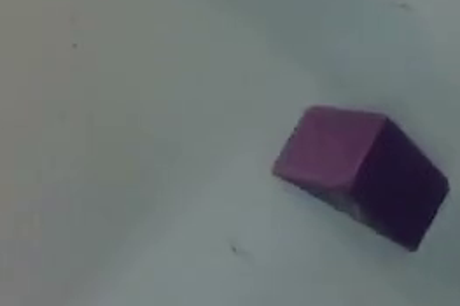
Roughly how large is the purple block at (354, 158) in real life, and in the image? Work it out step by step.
Physical size ≈ 5.9 cm
Opposite edges: (295, 126), (439, 206)
Apparent size = √((439 - 295)² + (206 - 126)²) = 165 px
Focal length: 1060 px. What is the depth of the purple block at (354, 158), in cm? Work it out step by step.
Distance = focal length × physical size / apparent size = 1060 × 5.9 / 165 = 37.9 cm
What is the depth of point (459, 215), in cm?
38.7
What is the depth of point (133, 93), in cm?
39.4
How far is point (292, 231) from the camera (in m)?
0.382
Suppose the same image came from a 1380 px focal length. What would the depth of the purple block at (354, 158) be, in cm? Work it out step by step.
Distance = focal length × physical size / apparent size = 1380 × 5.9 / 165 = 49.3 cm
